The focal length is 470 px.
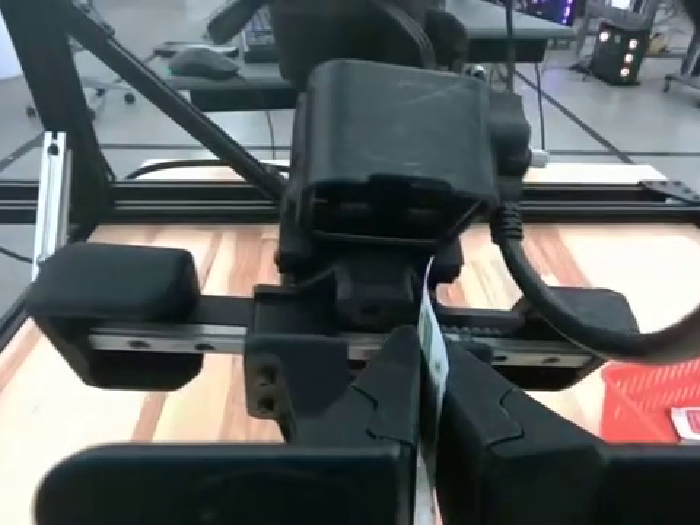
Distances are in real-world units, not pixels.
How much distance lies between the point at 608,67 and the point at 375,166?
465.5cm

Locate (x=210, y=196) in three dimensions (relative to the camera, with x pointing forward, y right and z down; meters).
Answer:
(0.588, -0.169, -0.081)

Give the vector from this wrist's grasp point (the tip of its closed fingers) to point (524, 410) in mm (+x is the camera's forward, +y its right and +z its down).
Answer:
(-42, 8, 2)

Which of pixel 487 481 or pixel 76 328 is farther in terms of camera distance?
pixel 76 328

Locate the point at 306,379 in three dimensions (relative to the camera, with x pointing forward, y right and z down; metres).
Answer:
(0.131, -0.012, 0.032)

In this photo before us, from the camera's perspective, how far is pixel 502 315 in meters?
0.160

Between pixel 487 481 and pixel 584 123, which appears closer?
pixel 487 481

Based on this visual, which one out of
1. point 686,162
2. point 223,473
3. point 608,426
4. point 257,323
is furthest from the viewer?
point 686,162

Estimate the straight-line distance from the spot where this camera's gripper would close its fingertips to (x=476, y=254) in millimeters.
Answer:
425

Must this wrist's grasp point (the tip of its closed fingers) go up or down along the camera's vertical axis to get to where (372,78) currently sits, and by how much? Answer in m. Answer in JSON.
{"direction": "up", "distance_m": 0.066}

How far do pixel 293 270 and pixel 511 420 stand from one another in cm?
10.3

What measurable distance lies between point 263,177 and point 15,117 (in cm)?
339.0

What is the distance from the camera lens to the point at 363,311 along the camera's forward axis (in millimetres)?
148

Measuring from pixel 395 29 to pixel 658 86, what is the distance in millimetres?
4904

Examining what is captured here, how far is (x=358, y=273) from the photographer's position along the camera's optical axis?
149mm

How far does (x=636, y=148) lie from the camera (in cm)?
286.9

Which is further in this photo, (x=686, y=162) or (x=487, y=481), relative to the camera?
(x=686, y=162)

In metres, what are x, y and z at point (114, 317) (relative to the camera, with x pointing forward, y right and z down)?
(0.148, -0.072, 0.017)

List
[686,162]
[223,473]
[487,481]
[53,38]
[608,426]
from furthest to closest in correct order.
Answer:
[686,162]
[53,38]
[608,426]
[487,481]
[223,473]

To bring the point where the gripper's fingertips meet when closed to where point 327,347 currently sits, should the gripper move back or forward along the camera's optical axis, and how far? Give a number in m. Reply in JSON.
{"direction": "forward", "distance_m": 0.027}

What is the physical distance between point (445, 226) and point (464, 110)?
0.104 ft

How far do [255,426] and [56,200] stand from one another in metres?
0.308

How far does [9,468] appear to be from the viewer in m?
0.306

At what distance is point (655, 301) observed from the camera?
0.452 m

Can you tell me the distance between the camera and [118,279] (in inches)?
5.86

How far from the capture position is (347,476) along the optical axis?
0.116ft

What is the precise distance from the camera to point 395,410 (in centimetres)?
6.7
